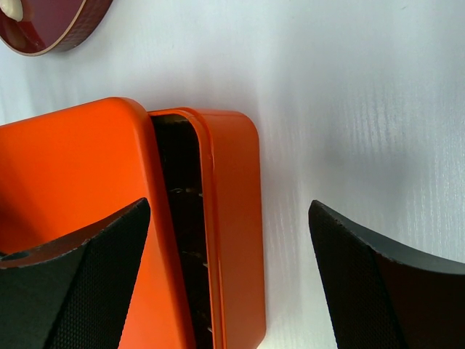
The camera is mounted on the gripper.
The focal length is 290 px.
the red plate at (x=54, y=25) separation from fingertips - 30.8 centimetres
the orange box at (x=78, y=163) left-right offset - 9.6 centimetres to the left
distance from camera to the orange box at (x=78, y=163) - 17.9 centimetres
